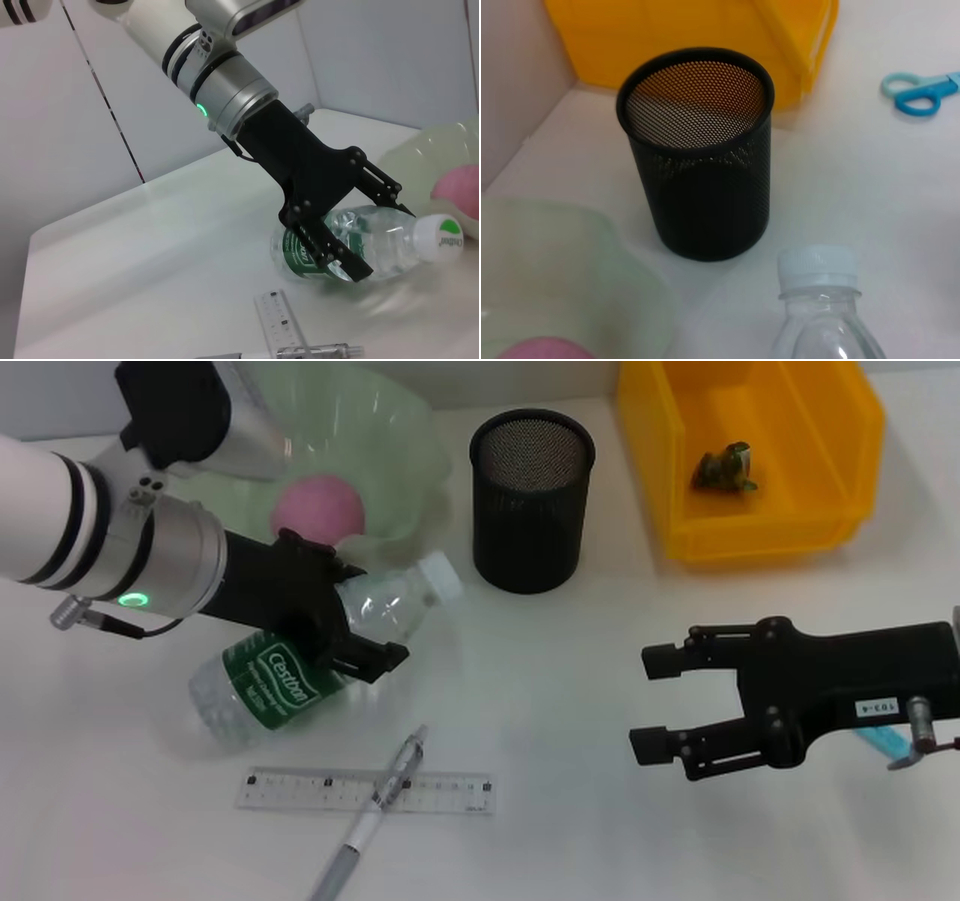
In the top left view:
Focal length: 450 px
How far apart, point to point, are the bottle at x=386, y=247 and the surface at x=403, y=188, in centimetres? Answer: Roughly 17.2 cm in a straight line.
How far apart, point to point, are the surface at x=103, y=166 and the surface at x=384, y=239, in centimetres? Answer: Roughly 61.6 cm in a straight line.
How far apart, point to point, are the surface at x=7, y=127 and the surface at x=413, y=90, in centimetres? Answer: Roughly 63.8 cm in a straight line.
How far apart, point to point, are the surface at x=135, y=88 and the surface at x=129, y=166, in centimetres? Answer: Roughly 14.5 cm in a straight line.
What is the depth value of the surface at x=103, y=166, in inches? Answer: I'd say 32.6 in.
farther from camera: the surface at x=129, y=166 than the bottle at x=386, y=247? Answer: Yep.
